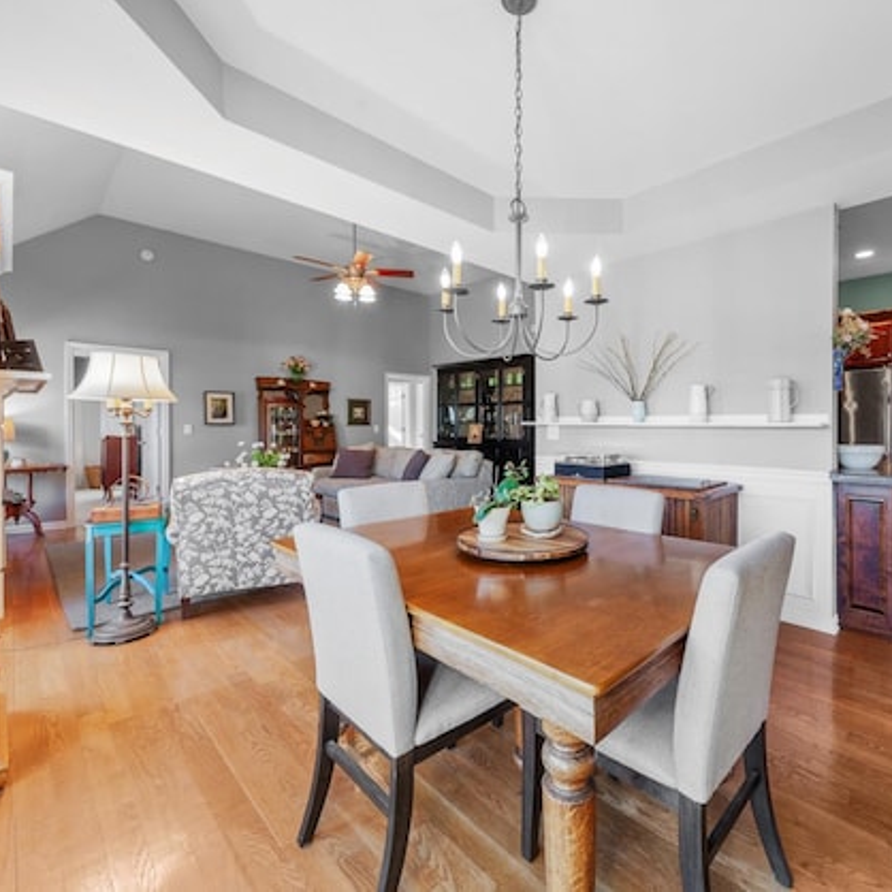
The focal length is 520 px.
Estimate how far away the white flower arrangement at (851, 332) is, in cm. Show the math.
Opposite edges: (847, 307), (847, 358)
Actual span ≈ 30.0 cm
Apparent span = 358 - 307 = 51 px
Distance from the camera = focal length · actual span / apparent span = 520 · 30.0 / 51 = 305.9 cm
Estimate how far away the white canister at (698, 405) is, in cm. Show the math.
Opposite edges: (699, 383), (699, 423)
Actual span ≈ 25.9 cm
Apparent span = 423 - 383 = 40 px
Distance from the camera = focal length · actual span / apparent span = 520 · 25.9 / 40 = 336.7 cm
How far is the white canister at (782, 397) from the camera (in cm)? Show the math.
Opposite edges: (781, 377), (781, 423)
Actual span ≈ 27.0 cm
Apparent span = 423 - 377 = 46 px
Distance from the camera = focal length · actual span / apparent span = 520 · 27.0 / 46 = 305.2 cm
